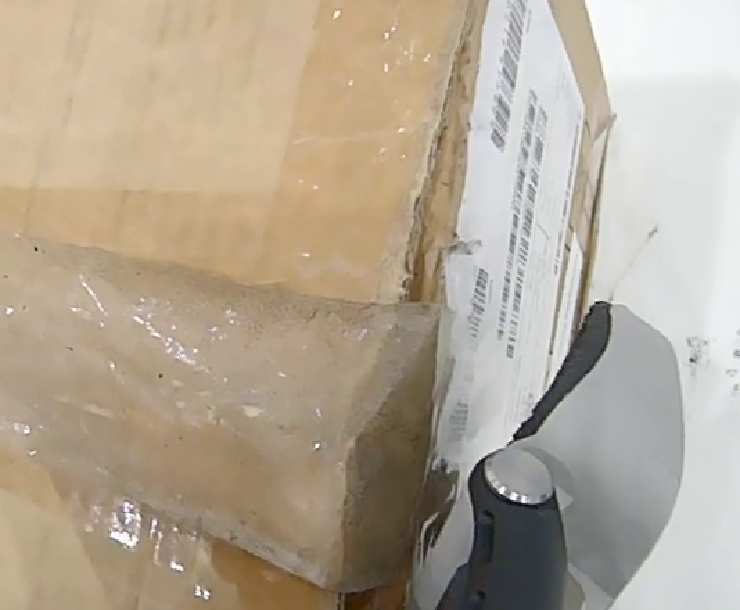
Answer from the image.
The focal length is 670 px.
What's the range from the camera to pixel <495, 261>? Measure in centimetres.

Approximately 13.9 cm.

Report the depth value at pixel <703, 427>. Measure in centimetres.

That's 24.0 cm.

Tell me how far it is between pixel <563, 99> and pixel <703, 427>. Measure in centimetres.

I get 12.6 cm.

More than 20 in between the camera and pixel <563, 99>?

No.

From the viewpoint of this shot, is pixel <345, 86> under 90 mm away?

No.

